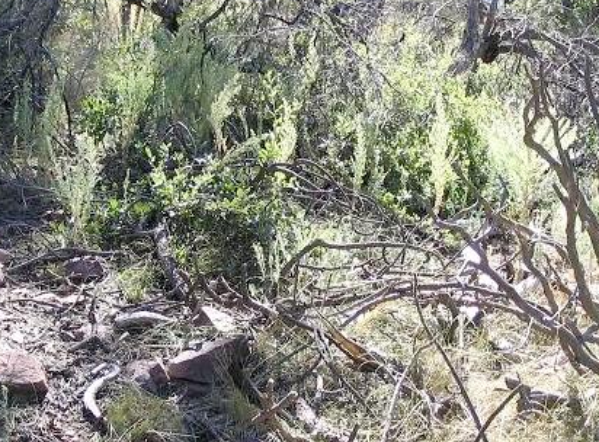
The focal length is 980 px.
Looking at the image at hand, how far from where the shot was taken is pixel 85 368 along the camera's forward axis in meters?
3.40

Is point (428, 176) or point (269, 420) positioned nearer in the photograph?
point (269, 420)

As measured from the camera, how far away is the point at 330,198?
15.7 feet

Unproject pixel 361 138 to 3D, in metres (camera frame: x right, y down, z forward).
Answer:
(0.31, -0.41, 4.91)

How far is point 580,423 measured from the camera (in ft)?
9.78

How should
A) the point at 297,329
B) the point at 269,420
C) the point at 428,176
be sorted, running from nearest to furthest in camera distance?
the point at 269,420 < the point at 297,329 < the point at 428,176

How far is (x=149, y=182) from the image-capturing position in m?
4.62

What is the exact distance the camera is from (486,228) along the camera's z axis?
4117 mm

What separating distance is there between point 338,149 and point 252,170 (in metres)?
0.80

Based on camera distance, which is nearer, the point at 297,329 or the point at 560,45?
the point at 297,329

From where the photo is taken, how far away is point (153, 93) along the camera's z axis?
219 inches

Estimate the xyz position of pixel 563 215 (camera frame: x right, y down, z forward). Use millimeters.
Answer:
(1244, -24, 4644)

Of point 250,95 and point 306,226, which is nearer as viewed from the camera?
point 306,226

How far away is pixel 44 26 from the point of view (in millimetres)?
5949

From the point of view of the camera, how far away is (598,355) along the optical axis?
3.28 metres

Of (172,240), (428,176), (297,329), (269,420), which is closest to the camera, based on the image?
(269,420)

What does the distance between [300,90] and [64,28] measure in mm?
1992

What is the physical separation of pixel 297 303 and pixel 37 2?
3413mm

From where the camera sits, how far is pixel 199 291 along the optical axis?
390 centimetres

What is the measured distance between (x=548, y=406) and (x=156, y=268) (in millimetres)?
1730

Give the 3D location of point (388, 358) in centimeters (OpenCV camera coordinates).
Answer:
(31, 48, 342)

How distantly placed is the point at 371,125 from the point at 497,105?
112 centimetres

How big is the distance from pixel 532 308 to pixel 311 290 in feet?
3.83
